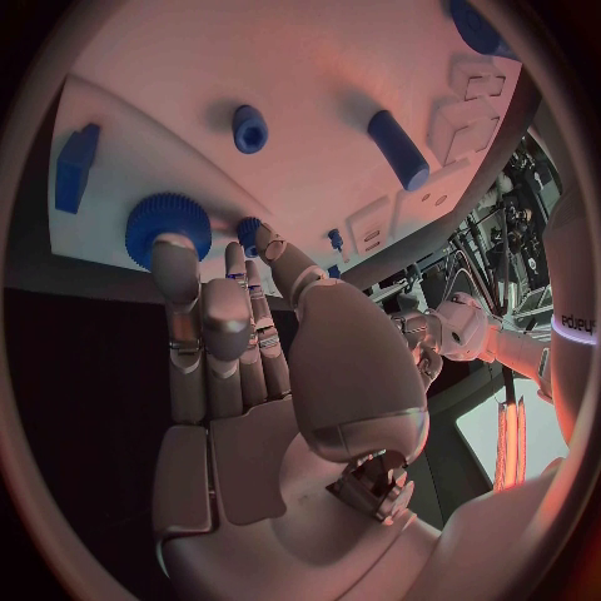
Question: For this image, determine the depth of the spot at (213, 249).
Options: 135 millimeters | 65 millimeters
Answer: 135 millimeters

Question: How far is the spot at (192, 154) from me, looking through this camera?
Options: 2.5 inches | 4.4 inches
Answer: 2.5 inches

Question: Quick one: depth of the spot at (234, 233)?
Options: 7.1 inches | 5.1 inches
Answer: 5.1 inches

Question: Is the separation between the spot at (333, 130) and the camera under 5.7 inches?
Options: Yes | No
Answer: Yes

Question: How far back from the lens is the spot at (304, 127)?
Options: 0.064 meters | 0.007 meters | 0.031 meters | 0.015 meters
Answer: 0.064 meters

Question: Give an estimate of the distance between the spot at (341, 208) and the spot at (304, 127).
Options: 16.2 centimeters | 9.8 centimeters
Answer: 9.8 centimeters

